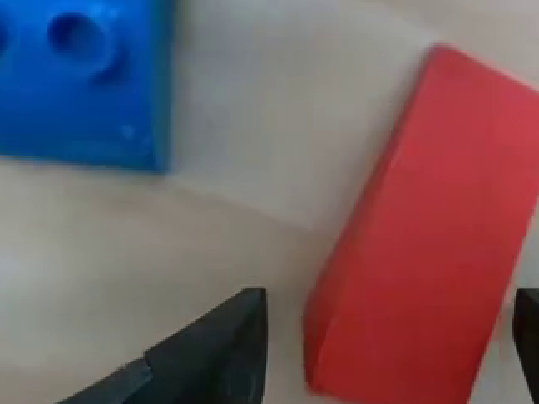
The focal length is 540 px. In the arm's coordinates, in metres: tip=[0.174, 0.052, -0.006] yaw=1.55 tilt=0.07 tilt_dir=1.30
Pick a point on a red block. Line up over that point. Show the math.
Red block: pixel (438, 238)
Spot straight below the gripper: (402, 310)
Offset right in the image ≈ 0.005 m
Offset up in the image ≈ 0.019 m
Image right, in the arm's axes = (cos(yaw), sin(yaw)) = (cos(1.55), sin(1.55)) = (0.021, 1.000)
Image up, in the arm's axes = (-sin(yaw), cos(yaw)) = (-1.000, 0.021)
Move = offset right × image right + offset up × image up = 0.005 × (0.021, 1.000) + 0.019 × (-1.000, 0.021) = (-0.019, 0.005) m
New position = tip + move = (0.174, 0.052) + (-0.019, 0.005) = (0.155, 0.057) m
Length of the move = √((-0.019)² + 0.005²) = 0.01965 m
Lined up before the move (within 0.02 m)? 0.01965 < 0.02, so yes
